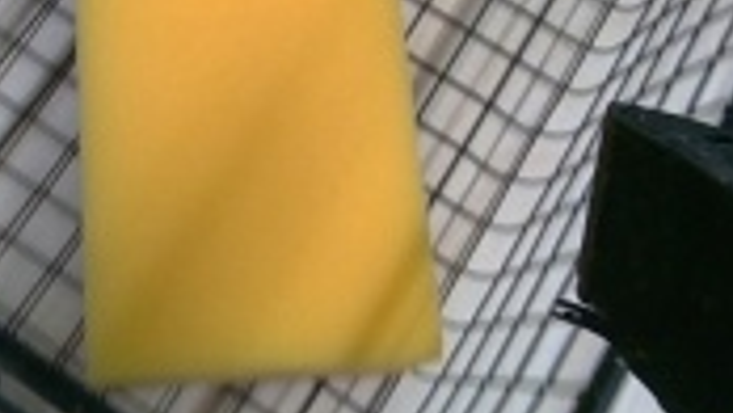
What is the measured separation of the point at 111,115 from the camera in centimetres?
17.4

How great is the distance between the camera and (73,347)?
0.198 meters

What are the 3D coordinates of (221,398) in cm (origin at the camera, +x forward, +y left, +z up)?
(20.5, 3.2, -4.2)

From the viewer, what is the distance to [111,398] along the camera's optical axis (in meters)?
0.199

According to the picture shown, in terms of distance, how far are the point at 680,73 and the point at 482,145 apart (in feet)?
0.175

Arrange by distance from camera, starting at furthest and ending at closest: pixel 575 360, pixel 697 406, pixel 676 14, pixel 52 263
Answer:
pixel 676 14
pixel 575 360
pixel 52 263
pixel 697 406

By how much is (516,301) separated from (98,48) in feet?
0.370

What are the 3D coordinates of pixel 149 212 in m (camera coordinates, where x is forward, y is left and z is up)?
(0.173, 0.041, -0.002)

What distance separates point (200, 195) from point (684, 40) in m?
0.137

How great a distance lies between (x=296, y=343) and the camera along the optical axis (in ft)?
0.580

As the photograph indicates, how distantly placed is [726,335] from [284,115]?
0.359 ft

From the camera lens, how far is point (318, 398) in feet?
0.692

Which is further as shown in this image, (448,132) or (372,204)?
(448,132)

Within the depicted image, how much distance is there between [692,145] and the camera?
0.300ft

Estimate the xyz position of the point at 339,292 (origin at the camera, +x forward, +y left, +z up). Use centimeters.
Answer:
(18.1, 0.6, -1.6)

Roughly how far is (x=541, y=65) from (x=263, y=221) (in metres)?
0.094

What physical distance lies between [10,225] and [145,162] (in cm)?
4.7

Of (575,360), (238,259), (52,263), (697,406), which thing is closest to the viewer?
(697,406)

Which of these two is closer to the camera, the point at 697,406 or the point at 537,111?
the point at 697,406

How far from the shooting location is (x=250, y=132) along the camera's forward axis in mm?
181

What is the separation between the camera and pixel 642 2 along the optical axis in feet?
0.808

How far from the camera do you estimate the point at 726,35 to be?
9.25 inches
